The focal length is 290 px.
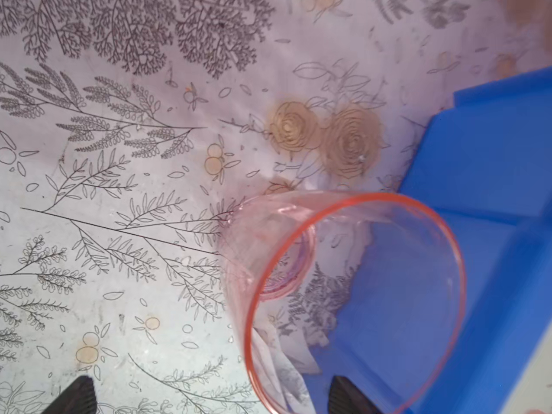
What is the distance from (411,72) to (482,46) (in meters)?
0.053

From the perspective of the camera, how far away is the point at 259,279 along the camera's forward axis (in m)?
0.088

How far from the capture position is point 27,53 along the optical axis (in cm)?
12.2

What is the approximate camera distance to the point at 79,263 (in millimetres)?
143

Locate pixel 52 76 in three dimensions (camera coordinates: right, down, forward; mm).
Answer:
(-110, -61, 127)

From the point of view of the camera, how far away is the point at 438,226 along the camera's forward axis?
0.361 ft

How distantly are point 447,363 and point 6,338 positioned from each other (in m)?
0.219

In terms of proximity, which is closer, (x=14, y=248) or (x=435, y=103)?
(x=14, y=248)

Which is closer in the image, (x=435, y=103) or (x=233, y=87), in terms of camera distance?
(x=233, y=87)

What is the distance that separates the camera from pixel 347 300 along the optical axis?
0.707 ft

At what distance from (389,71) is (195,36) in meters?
0.121

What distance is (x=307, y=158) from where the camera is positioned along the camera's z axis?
19.0 cm

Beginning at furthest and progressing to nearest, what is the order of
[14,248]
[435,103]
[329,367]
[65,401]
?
[435,103]
[329,367]
[14,248]
[65,401]

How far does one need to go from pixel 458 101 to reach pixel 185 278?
0.191m

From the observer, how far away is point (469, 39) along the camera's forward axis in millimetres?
223

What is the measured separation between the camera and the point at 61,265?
14.0 cm

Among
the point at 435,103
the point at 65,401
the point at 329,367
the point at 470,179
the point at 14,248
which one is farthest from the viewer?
the point at 435,103

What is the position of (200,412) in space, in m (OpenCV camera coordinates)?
(-0.052, 0.133, 0.188)

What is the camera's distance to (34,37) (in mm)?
123

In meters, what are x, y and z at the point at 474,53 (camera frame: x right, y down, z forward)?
(0.123, -0.091, 0.226)

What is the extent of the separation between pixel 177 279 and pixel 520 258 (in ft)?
0.508

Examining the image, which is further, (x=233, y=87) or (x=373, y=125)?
(x=373, y=125)

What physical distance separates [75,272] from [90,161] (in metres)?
0.059
